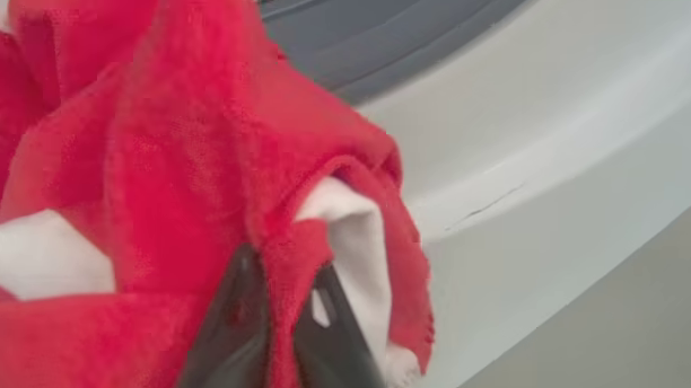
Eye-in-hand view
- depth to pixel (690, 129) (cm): 23.7
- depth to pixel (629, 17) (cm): 20.7
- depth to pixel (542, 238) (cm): 28.2
